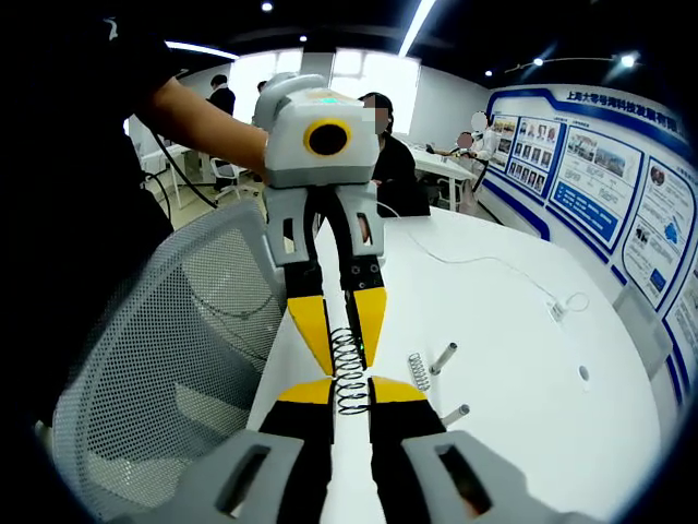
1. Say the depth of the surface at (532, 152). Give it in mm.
Looks like 2160 mm.
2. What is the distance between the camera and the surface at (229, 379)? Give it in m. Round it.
0.25 m, roughly.
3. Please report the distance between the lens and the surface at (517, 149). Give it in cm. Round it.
The surface at (517, 149) sits about 252 cm away.
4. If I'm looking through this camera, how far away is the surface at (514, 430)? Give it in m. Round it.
The camera is 0.19 m from the surface at (514, 430).
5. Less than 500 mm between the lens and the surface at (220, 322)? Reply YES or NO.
YES
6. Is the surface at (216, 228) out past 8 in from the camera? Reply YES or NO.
YES
